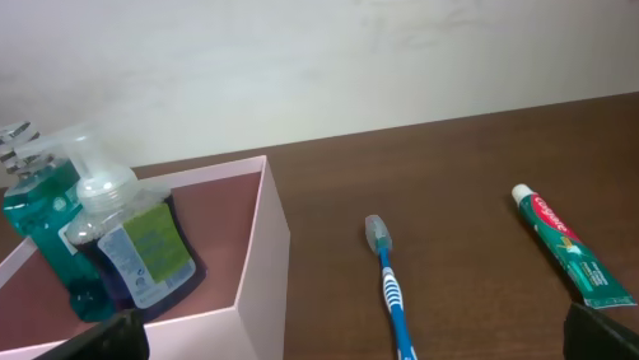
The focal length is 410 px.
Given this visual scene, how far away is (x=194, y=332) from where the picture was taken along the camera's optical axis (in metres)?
0.226

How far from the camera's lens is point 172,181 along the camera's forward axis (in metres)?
0.398

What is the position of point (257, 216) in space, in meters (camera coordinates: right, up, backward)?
(-0.044, -0.027, -0.303)

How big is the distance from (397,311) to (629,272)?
0.177 meters

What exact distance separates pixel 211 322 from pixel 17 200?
0.204m

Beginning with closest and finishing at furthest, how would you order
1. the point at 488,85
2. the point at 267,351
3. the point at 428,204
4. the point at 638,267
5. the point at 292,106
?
the point at 267,351, the point at 638,267, the point at 428,204, the point at 488,85, the point at 292,106

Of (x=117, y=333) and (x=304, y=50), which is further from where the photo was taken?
(x=304, y=50)

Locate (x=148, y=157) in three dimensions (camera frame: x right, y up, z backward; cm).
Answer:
(-27.7, 3.8, -68.9)

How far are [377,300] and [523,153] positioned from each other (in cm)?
27.4

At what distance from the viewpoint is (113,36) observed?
59.2cm

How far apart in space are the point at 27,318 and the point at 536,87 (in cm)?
61.4

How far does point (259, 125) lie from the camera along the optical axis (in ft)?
2.087

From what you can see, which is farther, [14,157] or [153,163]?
[153,163]

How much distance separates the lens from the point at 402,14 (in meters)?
0.527

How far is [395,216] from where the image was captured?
0.418 metres

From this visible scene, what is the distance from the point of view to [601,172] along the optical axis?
0.407 meters

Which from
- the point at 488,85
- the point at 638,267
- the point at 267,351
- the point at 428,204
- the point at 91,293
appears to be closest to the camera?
the point at 267,351

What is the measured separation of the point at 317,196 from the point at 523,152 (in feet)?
0.818

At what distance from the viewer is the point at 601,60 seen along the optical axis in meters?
0.520

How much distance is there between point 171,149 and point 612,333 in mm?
673

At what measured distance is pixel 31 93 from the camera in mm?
652

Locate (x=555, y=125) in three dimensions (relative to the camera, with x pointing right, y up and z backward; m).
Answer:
(0.306, 0.071, -0.514)

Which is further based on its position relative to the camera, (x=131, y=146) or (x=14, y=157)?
(x=131, y=146)
